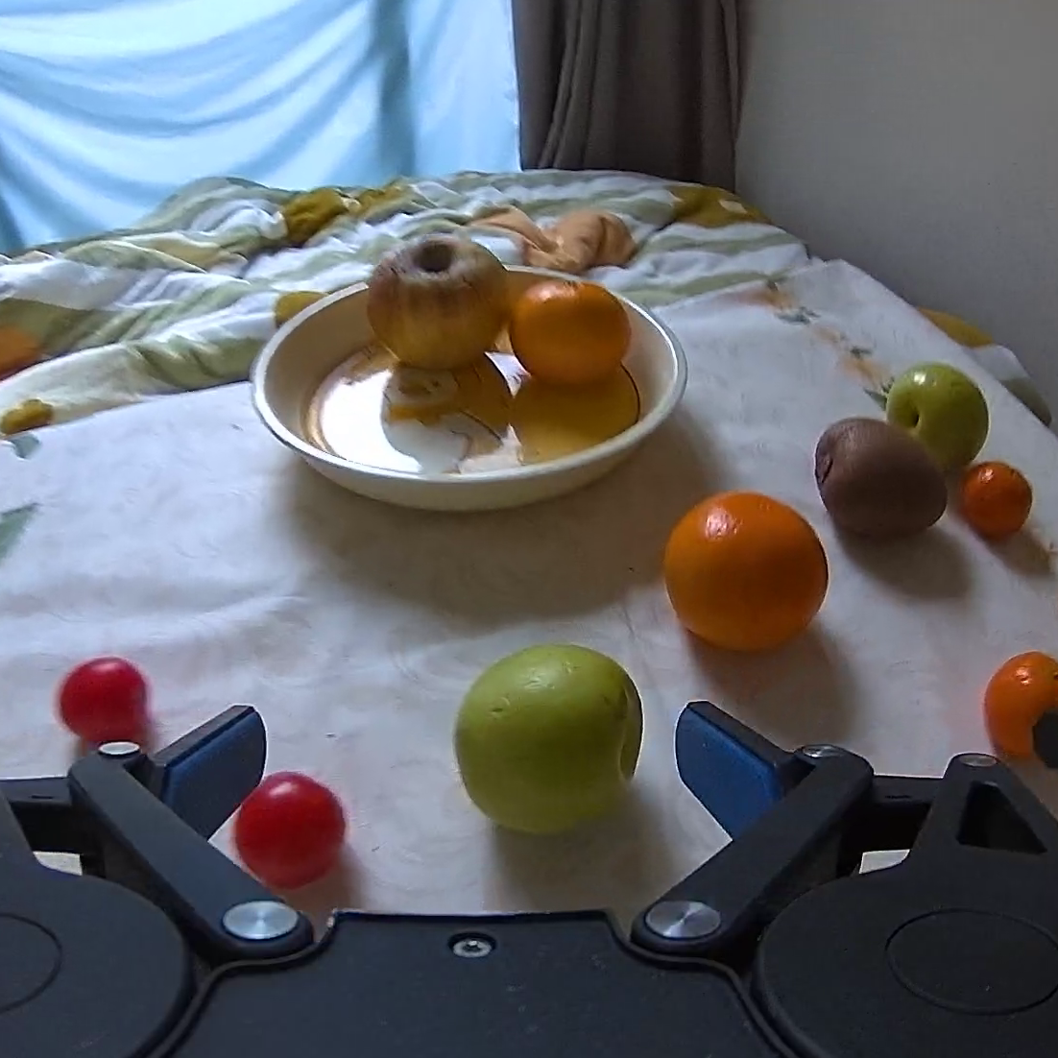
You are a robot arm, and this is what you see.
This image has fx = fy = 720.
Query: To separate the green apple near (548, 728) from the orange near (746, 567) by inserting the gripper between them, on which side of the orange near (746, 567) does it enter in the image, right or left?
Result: left
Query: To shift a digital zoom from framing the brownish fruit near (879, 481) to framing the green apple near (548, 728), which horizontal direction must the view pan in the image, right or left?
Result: left
